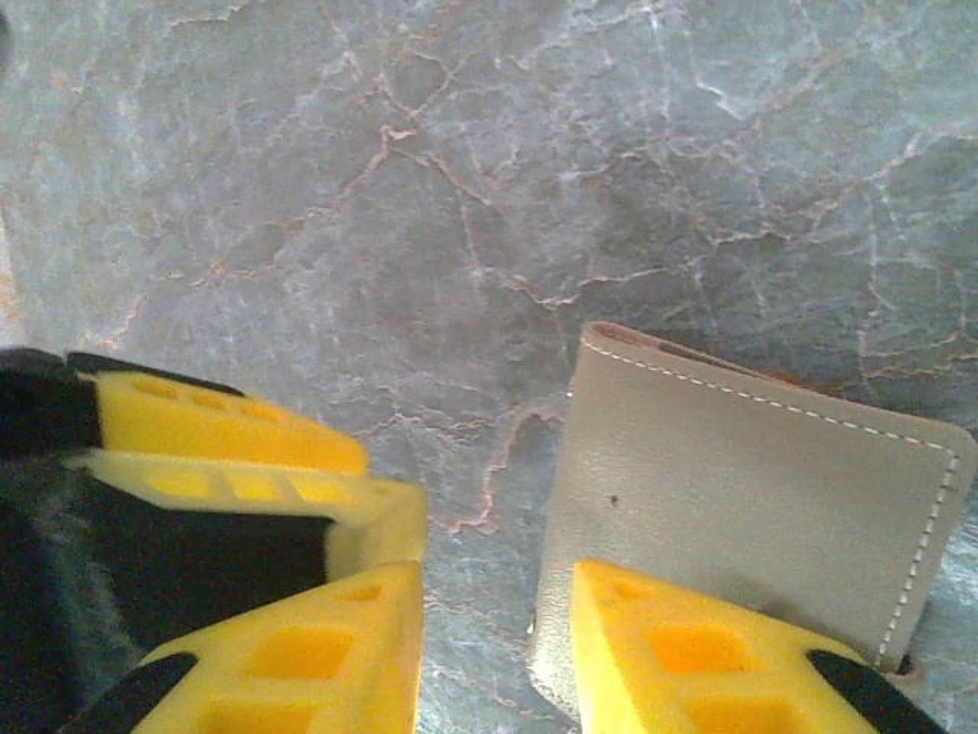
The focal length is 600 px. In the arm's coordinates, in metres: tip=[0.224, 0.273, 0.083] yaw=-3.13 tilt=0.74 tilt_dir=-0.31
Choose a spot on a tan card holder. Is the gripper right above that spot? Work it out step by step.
Tan card holder: at (786, 500)
Going straight down, the gripper lands at: (646, 481)
Offset right in the picture ≈ 0.028 m
Offset up in the picture ≈ 0.004 m
Picture right, in the arm's axes = (cos(yaw), sin(yaw)) = (cos(-3.13), sin(-3.13)) = (-1.000, -0.012)
Picture up, in the arm's axes = (-sin(yaw), cos(yaw)) = (0.012, -1.000)
Move = offset right × picture right + offset up × picture up = 0.028 × (-1.000, -0.012) + 0.004 × (0.012, -1.000) = (-0.028, -0.004) m
New position = tip + move = (0.224, 0.273) + (-0.028, -0.004) = (0.196, 0.269) m
Length of the move = √((-0.028)² + (-0.004)²) = 0.028 m
Lined up (within 0.02 m)? 0.028 ≥ 0.02, so no
